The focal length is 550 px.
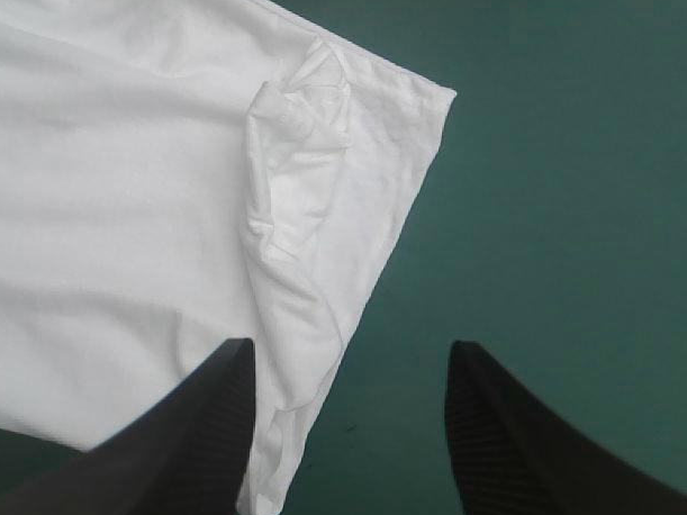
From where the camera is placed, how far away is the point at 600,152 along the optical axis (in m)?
0.359

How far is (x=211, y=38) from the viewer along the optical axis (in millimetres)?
342

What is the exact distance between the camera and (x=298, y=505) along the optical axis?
1.076 feet

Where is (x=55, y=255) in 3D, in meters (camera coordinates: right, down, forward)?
(-0.165, -0.001, 0.322)

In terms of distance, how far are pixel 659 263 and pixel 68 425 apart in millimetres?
366

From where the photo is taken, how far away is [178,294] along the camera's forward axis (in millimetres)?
324

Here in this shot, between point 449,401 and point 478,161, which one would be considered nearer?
point 449,401

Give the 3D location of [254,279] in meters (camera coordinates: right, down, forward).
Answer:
(-0.050, 0.012, 0.315)

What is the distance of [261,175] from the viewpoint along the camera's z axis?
30.8cm

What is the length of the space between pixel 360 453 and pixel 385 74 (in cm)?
23.3

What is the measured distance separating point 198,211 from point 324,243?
78 millimetres

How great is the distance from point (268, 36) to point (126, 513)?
1.080 ft

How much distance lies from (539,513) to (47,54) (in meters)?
0.363

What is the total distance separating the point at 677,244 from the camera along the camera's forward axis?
357 millimetres

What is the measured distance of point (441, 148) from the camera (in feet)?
1.152

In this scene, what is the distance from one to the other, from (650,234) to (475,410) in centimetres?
31.1

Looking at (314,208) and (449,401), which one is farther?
(314,208)

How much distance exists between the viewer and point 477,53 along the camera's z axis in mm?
358

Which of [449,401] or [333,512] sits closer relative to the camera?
[449,401]

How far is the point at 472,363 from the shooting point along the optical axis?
107mm

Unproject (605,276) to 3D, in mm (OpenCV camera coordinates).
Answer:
(165, 12, 352)
